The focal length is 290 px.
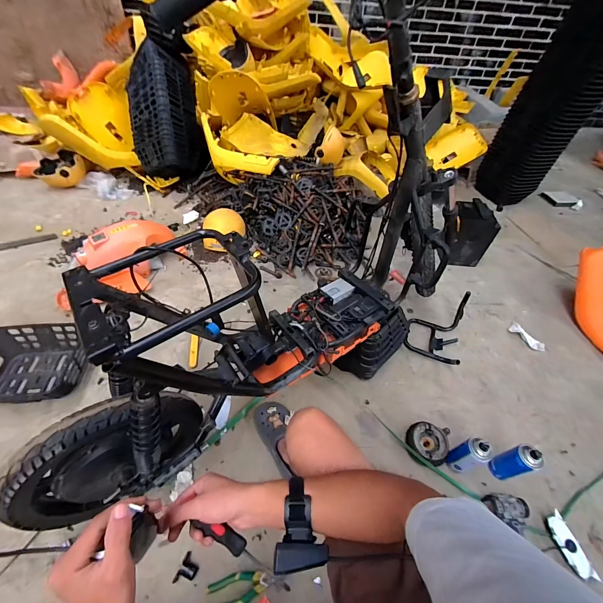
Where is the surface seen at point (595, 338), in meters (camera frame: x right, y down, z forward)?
(1.371, 0.176, 1.299)

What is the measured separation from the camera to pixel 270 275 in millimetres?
1438

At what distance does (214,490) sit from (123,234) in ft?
3.928

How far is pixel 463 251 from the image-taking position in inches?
57.79

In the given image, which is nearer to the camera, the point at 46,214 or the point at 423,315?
the point at 423,315

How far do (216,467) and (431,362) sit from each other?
2.739ft

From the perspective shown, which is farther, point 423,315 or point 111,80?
point 111,80

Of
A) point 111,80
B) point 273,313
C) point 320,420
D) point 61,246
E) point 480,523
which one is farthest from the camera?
point 111,80

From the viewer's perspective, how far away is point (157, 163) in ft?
5.507

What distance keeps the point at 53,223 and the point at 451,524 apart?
6.843ft

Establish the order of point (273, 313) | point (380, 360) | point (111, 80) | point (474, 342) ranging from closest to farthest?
1. point (273, 313)
2. point (380, 360)
3. point (474, 342)
4. point (111, 80)

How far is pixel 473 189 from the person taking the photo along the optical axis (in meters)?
2.120

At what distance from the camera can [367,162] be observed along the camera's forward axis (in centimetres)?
206.1

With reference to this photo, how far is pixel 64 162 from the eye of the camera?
5.728 ft

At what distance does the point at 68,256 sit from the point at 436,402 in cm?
176.0

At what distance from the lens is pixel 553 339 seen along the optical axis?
49.69 inches

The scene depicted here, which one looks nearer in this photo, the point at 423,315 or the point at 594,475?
the point at 594,475

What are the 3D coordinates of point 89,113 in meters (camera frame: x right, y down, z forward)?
(-1.216, -1.081, 1.751)

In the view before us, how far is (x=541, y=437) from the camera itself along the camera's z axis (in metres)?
0.925

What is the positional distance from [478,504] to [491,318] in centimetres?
116.4

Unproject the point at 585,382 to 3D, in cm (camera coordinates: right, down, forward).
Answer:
(109.4, 31.4, 106.6)

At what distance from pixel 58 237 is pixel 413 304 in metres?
1.782

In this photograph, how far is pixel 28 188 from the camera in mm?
1736
